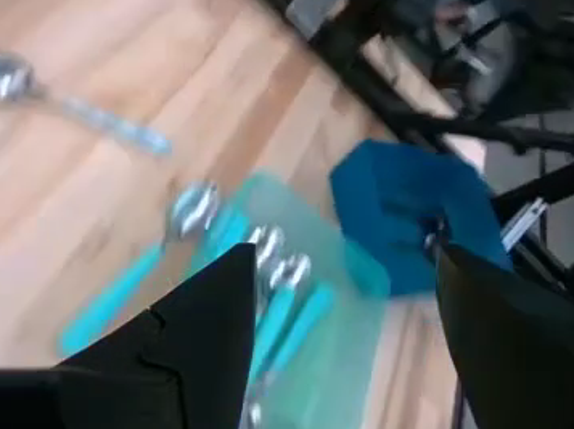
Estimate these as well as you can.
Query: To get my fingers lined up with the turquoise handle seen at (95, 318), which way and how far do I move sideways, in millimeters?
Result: left: 162
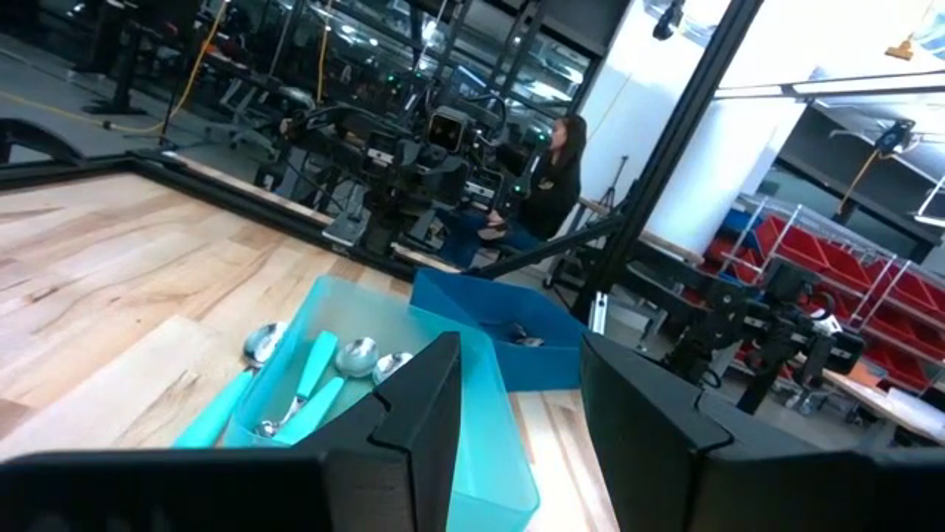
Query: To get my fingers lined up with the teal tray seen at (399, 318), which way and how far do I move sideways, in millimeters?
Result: left: 92
